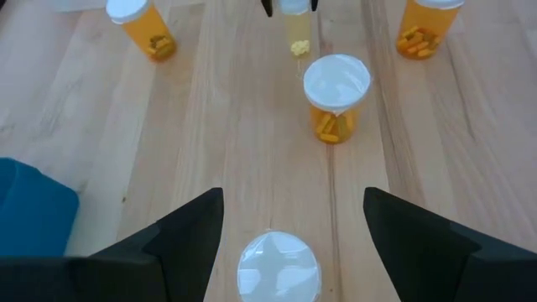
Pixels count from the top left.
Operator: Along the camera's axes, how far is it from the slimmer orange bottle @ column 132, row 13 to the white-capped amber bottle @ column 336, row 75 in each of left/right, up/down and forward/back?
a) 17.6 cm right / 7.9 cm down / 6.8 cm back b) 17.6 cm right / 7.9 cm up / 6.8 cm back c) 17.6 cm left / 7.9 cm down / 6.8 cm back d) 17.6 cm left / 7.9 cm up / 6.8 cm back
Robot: a
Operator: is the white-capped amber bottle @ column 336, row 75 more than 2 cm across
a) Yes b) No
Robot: a
